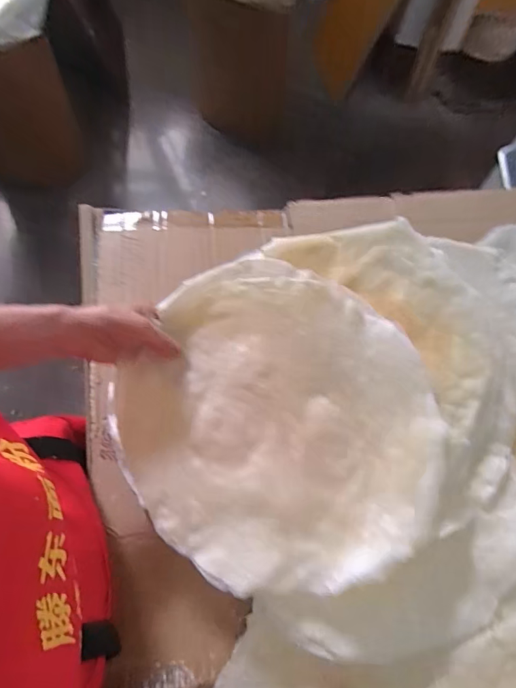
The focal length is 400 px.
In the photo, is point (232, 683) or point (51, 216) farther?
point (51, 216)

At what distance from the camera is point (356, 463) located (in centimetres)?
42.3

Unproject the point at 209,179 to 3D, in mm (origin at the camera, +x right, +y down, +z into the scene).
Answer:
(-179, -586, 1691)

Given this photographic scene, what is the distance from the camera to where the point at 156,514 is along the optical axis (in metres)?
0.399

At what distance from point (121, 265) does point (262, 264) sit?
0.209 m

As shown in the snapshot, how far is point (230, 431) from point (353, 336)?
18.4cm

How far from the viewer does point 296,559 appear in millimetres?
381

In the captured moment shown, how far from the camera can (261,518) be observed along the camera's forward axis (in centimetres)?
39.8

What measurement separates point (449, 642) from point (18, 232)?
4.911 feet

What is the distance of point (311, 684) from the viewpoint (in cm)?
37.5

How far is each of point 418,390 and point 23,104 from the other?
1.374 metres

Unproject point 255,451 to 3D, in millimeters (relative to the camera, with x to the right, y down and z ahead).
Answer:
(-2, 120, 423)

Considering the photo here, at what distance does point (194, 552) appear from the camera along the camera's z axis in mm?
383

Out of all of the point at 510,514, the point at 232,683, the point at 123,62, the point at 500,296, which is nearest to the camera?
the point at 232,683

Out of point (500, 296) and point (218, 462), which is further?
point (500, 296)

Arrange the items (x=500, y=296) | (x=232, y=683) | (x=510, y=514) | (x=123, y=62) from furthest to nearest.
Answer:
(x=123, y=62), (x=500, y=296), (x=510, y=514), (x=232, y=683)

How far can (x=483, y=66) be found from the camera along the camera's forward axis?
5.584 ft

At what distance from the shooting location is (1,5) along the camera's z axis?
3.368 ft

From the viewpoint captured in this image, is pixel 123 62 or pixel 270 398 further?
pixel 123 62

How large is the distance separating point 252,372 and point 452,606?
34.3cm

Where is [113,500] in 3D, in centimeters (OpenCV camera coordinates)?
(-17.0, 18.8, 45.6)

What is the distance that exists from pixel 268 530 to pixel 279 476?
0.058m

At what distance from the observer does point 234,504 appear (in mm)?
403
